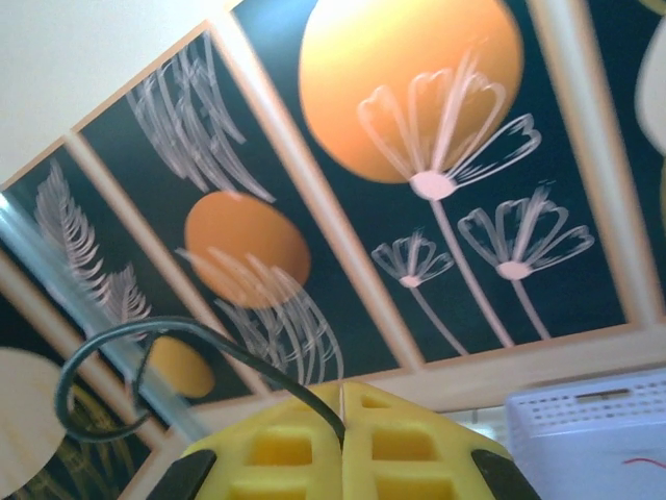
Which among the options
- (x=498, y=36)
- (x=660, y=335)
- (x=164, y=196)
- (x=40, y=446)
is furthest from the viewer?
(x=40, y=446)

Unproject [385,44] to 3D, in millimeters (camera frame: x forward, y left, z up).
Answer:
(482, -62, 248)

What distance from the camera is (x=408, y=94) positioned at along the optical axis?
0.503 m

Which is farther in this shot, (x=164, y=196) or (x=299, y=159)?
(x=164, y=196)

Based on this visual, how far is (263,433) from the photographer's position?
70 mm

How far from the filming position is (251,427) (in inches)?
2.81

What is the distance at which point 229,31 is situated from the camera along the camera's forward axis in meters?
0.524

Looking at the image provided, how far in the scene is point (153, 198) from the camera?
69.7 centimetres

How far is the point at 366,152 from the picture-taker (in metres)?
0.555

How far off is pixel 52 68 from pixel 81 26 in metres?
0.095

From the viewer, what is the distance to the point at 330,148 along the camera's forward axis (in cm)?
56.6

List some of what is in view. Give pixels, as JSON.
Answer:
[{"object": "black cable", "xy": [163, 324]}]

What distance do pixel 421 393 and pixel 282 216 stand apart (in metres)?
0.405

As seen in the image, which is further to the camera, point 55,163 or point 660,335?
point 55,163

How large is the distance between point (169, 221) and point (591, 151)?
2.091 ft

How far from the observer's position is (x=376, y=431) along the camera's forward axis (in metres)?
0.070

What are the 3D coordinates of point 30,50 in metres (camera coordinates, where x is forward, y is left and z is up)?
(0.620, 0.459, 0.310)

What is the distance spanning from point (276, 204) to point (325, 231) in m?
0.086
